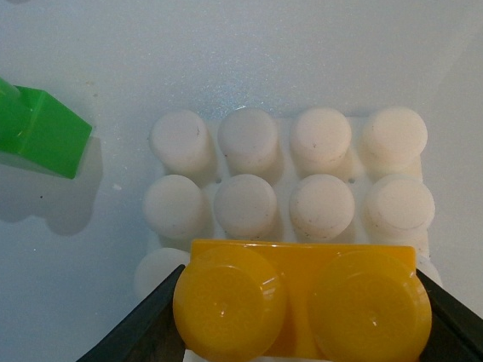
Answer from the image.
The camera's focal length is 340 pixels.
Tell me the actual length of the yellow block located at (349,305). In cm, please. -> 5.6 cm
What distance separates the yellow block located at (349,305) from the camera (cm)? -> 7.1 cm
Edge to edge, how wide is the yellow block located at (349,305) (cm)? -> 2.8 cm
